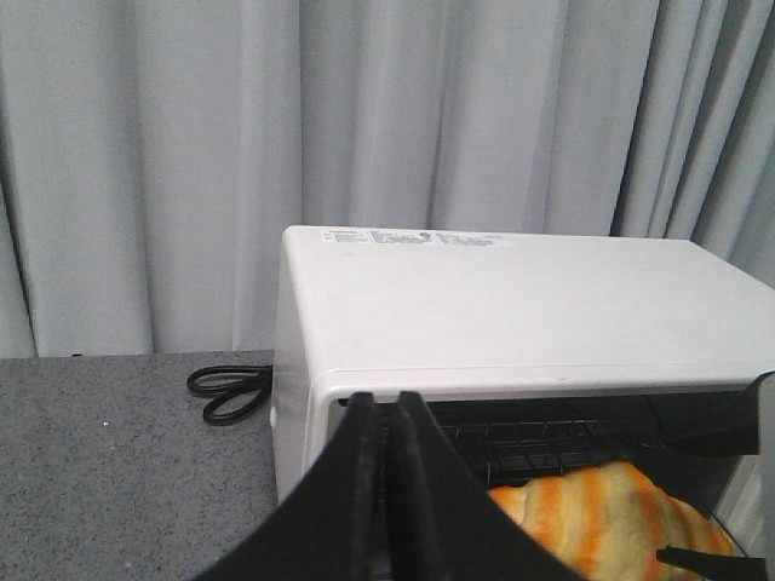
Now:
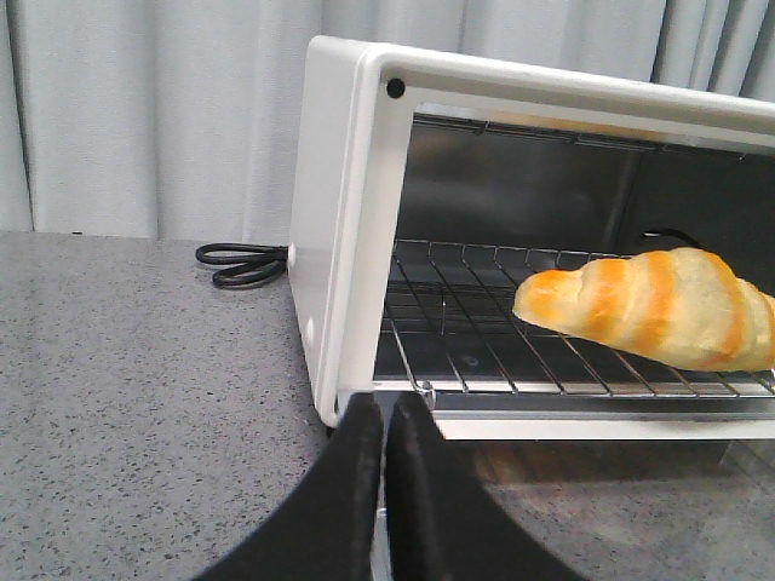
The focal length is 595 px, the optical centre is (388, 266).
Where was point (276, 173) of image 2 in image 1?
[262, 288]
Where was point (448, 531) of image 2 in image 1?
on the gripper
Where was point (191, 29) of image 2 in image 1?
[177, 168]
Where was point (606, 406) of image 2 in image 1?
out of view
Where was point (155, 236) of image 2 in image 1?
[150, 350]
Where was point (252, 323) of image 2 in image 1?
[239, 473]
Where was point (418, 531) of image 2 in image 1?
on the gripper
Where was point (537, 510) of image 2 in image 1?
out of view
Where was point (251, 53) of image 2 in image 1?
[234, 185]
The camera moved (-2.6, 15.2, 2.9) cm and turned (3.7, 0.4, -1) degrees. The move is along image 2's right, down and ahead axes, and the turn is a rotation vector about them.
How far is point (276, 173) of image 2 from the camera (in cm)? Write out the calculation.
Match in image 1: (262, 288)
Lens distortion: small
Corrected for the turn = (262, 288) rotated by (-3.7, -0.4, 1) degrees = (256, 324)
Parallax in y = 324 - 173 = 151 px
Pixels from centre = 324 - 266 = 58 px
Depth = (focal length * move down - pixels from centre * move ahead) / parallax = (595 * 15.2 - 58 * 2.9) / 151 = (9044 - 168.2) / 151 = 8875.8 / 151 = 58.8 cm
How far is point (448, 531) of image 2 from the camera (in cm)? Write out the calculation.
Match in image 1: it moves with the camera, so can't triangulate
Depth: about 6.8 cm
